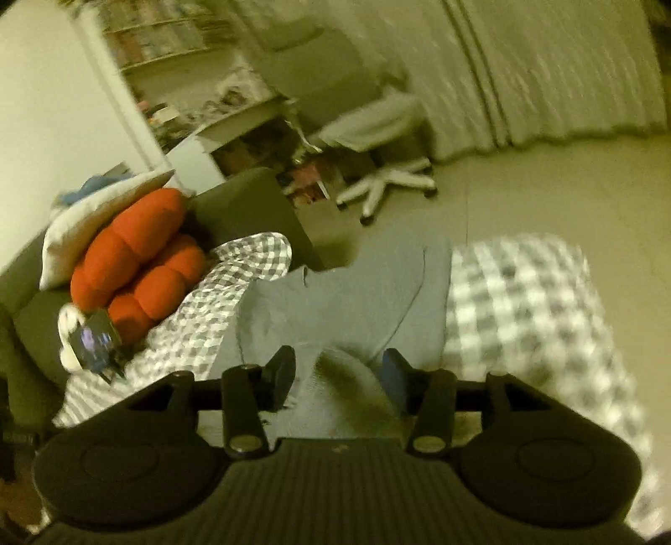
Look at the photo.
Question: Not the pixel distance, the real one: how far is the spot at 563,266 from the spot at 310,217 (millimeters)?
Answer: 1646 millimeters

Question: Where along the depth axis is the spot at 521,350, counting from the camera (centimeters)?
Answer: 21.4 centimeters

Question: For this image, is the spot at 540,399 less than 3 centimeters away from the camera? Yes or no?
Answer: no

